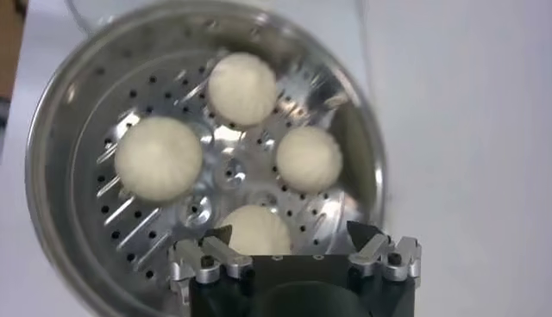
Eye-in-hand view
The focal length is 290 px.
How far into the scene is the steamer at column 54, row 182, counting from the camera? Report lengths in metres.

Close to 0.212 m.

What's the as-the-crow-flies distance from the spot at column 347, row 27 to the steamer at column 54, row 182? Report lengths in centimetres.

It's about 61.2 cm.

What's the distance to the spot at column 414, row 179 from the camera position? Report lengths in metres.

Looks like 0.515 m.

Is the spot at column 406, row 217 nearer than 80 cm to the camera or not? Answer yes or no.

yes

